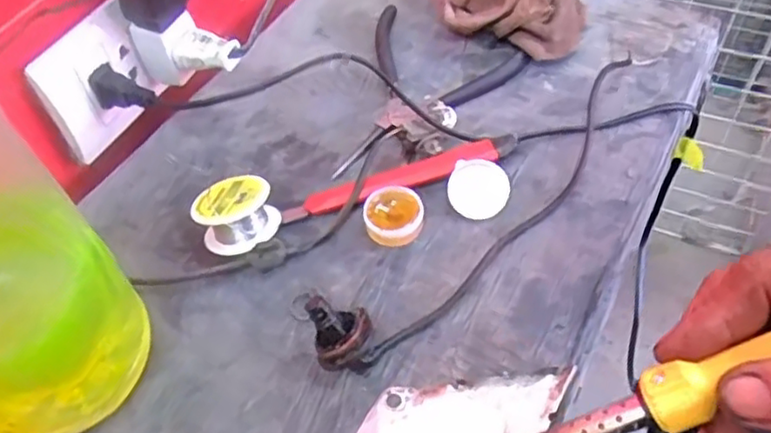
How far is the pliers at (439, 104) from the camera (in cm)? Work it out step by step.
Edges: (394, 5), (332, 180)
Real size across the view ≈ 12.2 cm
Size in the image = sqrt((394 - 332)^2 + (180 - 5)^2) = 186 px
Focal length ≈ 670 px
Distance from the camera = focal length * real size / size in the image = 670 * 12.2 / 186 = 43.9 cm
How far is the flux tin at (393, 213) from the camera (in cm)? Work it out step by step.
Edges: (362, 214), (424, 214)
Real size across the view ≈ 3.5 cm
Size in the image = 424 - 362 = 62 px
Distance from the camera = focal length * real size / size in the image = 670 * 3.5 / 62 = 37.8 cm
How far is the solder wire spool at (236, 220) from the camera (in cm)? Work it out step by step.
Edges: (194, 221), (269, 184)
Real size across the view ≈ 4.7 cm
Size in the image = sqrt((269 - 194)^2 + (221 - 184)^2) = 84 px
Distance from the camera = focal length * real size / size in the image = 670 * 4.7 / 84 = 37.5 cm
